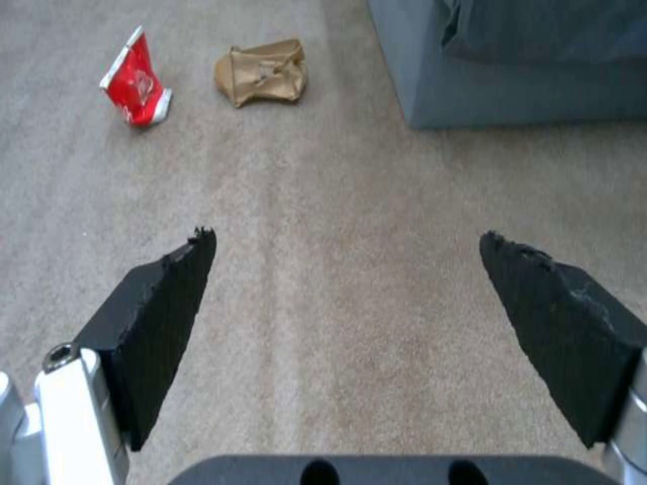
estimated depth of pixel (365, 323): 16 in
depth of pixel (195, 405): 14 in
pixel (194, 358) camera depth: 15 in
nearest to cam (pixel (50, 325)|pixel (283, 153)): pixel (50, 325)
pixel (458, 244) distance to camera: 18 in
